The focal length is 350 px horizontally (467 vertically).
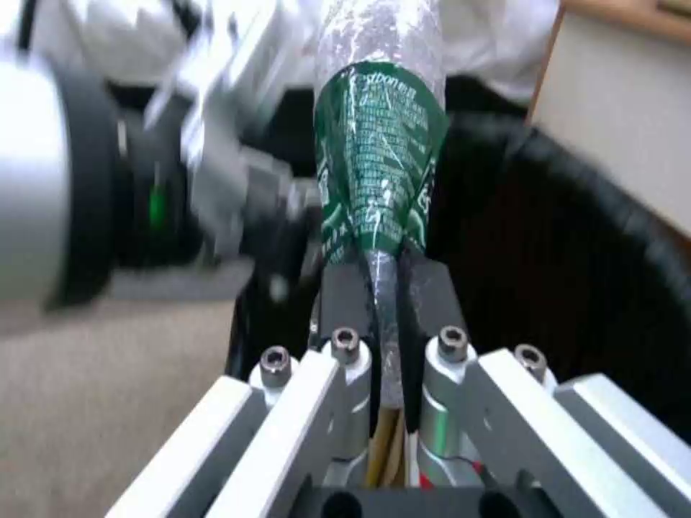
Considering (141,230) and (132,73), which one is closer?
(141,230)

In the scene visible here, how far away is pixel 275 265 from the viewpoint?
165 mm

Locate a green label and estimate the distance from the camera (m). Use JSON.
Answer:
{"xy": [378, 165], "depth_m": 0.128}

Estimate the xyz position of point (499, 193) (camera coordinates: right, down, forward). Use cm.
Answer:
(10.9, -3.5, 24.9)

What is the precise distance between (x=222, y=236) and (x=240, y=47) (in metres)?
0.061

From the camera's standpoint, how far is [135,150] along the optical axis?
12.4 cm

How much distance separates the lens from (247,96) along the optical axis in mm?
157

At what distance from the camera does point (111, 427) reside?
1.665 feet

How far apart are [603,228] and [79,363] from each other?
70.2cm

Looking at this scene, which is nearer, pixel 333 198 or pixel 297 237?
pixel 333 198

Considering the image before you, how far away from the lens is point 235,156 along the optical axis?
0.514 feet

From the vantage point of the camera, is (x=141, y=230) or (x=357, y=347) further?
(x=141, y=230)

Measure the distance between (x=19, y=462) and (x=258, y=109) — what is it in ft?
1.850

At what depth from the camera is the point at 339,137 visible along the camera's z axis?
13.5 cm

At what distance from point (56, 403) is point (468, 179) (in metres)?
0.624

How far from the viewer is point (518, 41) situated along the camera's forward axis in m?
0.662

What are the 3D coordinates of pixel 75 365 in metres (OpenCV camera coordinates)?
(-0.437, 0.130, 0.564)

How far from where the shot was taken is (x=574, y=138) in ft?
1.905
